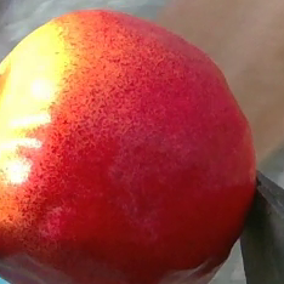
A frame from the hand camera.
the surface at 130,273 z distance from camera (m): 0.107
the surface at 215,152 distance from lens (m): 0.110
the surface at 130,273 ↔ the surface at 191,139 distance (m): 0.030
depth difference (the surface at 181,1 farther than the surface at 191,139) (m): 0.466
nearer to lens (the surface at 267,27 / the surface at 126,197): surface at 126,197
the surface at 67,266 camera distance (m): 0.106
